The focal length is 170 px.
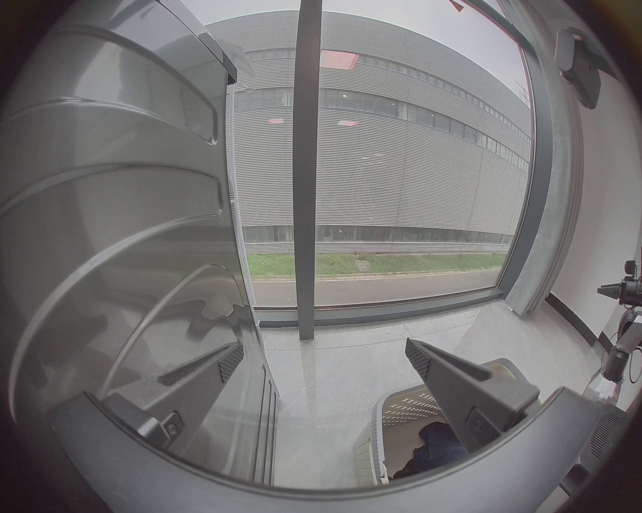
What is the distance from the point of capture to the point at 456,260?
0.84 m

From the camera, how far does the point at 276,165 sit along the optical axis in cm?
53.3

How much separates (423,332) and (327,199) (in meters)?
0.79

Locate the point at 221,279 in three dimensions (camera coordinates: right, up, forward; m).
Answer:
(-0.124, -0.028, 0.200)

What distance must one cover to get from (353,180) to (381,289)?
55.0cm

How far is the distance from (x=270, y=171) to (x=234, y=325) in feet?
1.65

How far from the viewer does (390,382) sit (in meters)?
0.55

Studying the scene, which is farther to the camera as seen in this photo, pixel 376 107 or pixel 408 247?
pixel 408 247

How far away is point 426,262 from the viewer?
0.82 meters

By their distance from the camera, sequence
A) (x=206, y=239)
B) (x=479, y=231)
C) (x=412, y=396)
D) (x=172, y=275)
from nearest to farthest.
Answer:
(x=172, y=275)
(x=206, y=239)
(x=412, y=396)
(x=479, y=231)

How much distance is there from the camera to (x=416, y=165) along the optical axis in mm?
605

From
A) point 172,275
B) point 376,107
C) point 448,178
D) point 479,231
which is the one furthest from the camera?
point 479,231

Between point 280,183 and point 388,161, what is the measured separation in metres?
0.41

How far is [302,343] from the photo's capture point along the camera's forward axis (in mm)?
719

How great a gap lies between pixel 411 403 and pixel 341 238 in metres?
0.60

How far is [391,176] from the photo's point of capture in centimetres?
61.9

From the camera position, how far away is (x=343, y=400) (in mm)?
493

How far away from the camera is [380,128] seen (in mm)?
535

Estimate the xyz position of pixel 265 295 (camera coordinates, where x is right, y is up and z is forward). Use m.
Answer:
(-0.257, -0.185, 0.787)

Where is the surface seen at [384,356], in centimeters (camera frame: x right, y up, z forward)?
(27.3, -42.8, 65.5)

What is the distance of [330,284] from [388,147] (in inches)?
24.84

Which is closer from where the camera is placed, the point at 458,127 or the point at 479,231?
the point at 458,127

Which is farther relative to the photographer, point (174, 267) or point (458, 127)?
point (458, 127)
